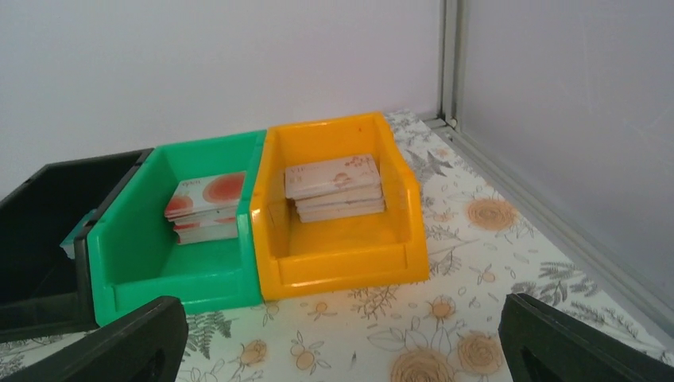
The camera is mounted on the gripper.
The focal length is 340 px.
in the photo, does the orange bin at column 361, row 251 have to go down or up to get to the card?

up

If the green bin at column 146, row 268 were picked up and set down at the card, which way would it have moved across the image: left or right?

right

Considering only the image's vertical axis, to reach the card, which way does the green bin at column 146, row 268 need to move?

up

